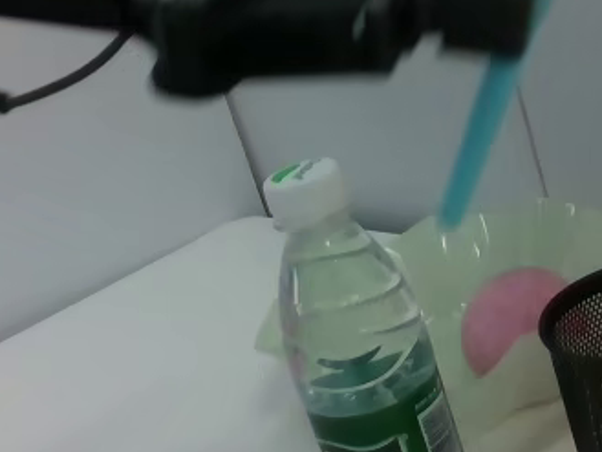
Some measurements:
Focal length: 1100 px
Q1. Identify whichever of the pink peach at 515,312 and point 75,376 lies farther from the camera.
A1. Point 75,376.

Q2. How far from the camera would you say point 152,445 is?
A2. 66.4 centimeters.

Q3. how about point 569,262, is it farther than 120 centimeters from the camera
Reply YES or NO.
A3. NO.

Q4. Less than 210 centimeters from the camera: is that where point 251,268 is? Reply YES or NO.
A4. YES.

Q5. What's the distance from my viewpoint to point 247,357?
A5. 74.0 centimeters.

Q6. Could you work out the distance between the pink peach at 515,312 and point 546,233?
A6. 11.4 centimeters.

